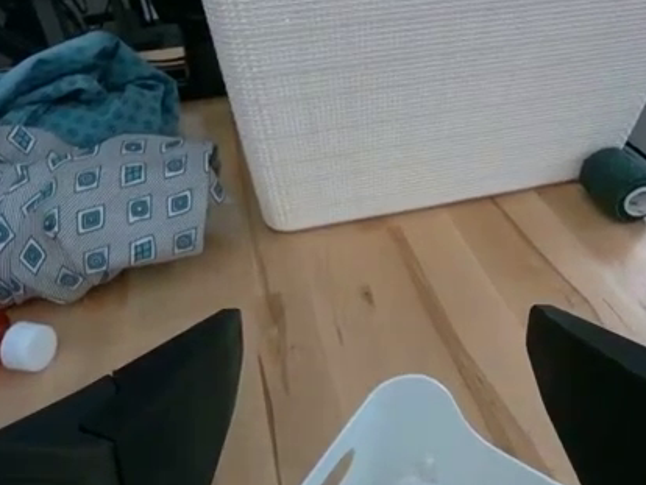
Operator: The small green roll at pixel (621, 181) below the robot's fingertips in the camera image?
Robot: no
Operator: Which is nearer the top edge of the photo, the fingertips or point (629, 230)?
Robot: point (629, 230)
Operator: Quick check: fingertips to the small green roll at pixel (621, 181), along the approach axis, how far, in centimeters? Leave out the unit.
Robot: 31
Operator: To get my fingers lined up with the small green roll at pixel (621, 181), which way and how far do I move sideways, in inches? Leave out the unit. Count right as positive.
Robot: +8
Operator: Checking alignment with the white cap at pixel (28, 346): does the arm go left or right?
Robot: left
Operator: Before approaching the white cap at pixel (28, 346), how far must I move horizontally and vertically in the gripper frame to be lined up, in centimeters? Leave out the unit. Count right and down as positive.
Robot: -21, +11
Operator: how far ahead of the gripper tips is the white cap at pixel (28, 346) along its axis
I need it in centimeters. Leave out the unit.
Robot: 18
